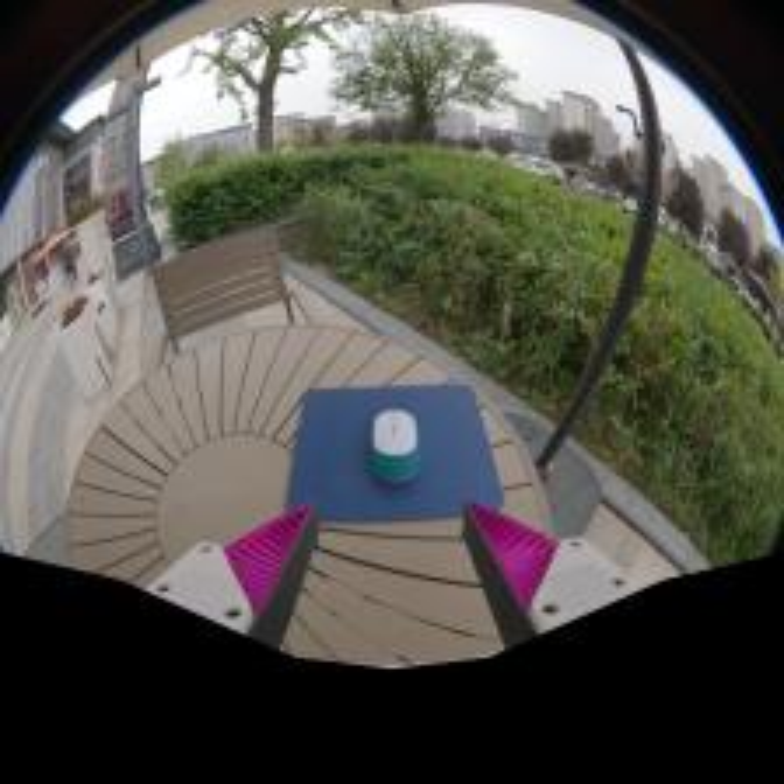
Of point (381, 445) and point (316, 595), point (381, 445) is higher.
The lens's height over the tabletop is 33cm.
